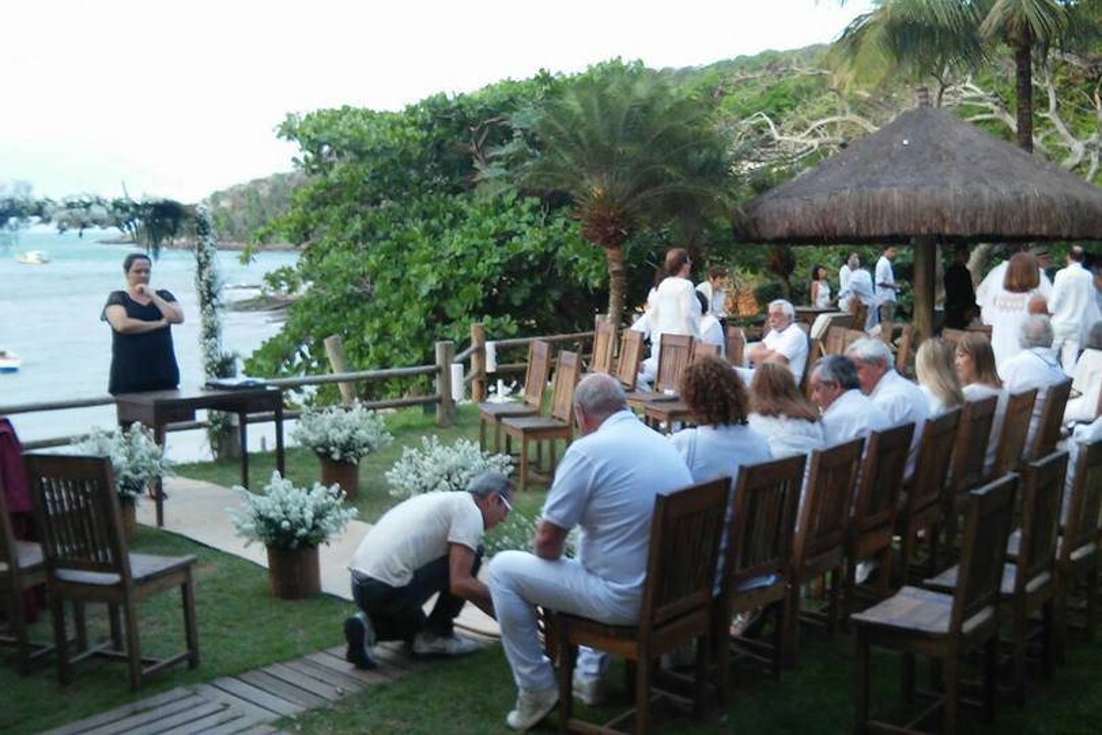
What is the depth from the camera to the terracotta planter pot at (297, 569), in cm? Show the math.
Edges: (268, 573), (321, 573)
True size across the line of sight ≈ 25.8 cm
Size in pixels = 321 - 268 = 53 px
Focal length ≈ 1210 px
Distance from the camera = focal length * true size / size in pixels = 1210 * 25.8 / 53 = 589.0 cm
